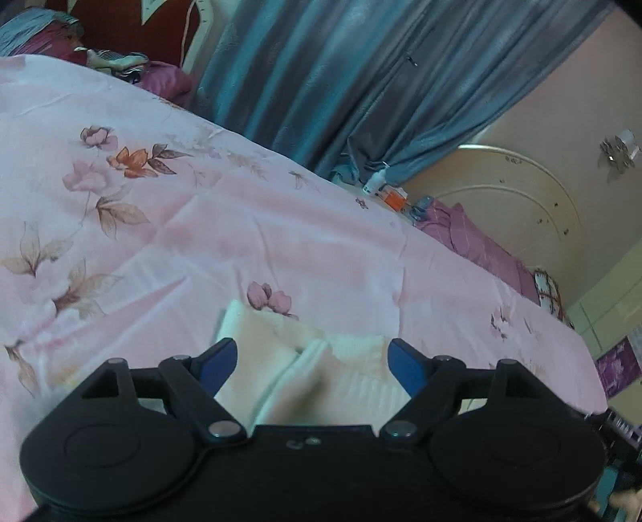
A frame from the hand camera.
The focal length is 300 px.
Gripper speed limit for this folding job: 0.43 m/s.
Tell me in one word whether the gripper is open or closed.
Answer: Open
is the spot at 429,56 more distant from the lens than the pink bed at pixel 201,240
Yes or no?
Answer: Yes
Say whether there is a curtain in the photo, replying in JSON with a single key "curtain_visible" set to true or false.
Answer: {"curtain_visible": true}
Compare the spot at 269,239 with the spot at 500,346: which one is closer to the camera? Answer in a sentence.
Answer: Depth-wise, of the spot at 269,239 and the spot at 500,346, the nearer is the spot at 269,239.
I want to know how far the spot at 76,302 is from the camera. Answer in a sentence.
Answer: The spot at 76,302 appears at a camera distance of 0.151 metres.
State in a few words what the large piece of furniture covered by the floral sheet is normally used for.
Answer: Sleeping or resting on
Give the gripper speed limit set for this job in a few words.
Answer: 0.43 m/s
